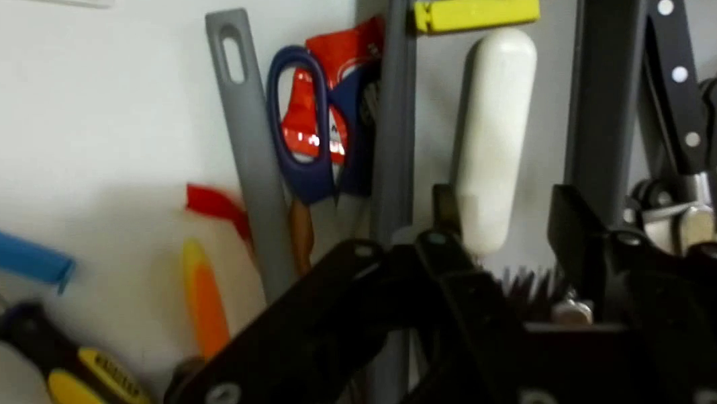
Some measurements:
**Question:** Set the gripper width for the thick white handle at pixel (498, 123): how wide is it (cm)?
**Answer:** 2.9 centimetres.

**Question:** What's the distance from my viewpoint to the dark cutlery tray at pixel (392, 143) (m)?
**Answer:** 0.216 metres.

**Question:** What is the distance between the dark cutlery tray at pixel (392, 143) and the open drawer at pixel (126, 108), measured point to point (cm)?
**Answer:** 14.0 centimetres.

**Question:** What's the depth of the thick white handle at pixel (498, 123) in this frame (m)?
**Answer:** 0.240 metres.

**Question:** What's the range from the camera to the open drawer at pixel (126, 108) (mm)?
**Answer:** 248 millimetres.

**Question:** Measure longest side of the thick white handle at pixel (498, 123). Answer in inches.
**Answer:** 4.5 inches.

